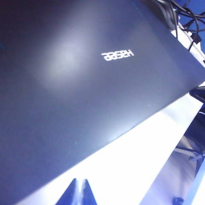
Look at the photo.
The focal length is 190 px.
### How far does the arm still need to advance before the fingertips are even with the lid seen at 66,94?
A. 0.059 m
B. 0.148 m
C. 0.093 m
A

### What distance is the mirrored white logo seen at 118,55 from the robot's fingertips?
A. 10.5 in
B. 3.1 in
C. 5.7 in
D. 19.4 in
C

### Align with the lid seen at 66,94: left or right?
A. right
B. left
B

